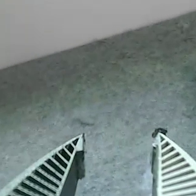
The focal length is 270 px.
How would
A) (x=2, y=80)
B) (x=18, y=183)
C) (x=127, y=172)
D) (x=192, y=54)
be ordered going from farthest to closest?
(x=2, y=80) > (x=192, y=54) > (x=127, y=172) > (x=18, y=183)

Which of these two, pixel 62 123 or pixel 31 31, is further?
pixel 31 31

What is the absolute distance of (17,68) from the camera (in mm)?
534

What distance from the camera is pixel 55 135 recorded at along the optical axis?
0.41 meters

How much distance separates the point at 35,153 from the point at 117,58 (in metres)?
0.21

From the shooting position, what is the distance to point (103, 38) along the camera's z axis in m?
0.52

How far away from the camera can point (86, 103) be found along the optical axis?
430mm

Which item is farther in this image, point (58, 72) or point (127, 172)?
point (58, 72)

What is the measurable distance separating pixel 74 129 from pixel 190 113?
164 mm

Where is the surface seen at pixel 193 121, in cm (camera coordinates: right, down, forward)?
(12.5, 3.1, 35.9)

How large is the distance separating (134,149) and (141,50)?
0.19 m

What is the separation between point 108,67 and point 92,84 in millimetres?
44

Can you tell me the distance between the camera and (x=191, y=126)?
1.170 ft

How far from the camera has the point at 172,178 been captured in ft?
0.32

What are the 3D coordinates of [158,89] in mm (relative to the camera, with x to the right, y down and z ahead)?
(90, -13, 409)

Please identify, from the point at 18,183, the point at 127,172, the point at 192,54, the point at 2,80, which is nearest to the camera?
the point at 18,183

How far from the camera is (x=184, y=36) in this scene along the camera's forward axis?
463mm

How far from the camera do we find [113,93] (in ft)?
1.40

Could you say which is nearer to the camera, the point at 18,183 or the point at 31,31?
the point at 18,183

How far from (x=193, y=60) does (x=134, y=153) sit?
178mm

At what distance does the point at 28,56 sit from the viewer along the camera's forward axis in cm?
54.1

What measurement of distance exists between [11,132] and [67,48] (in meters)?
0.20

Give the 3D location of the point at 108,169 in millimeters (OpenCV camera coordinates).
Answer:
(13, 92, 351)
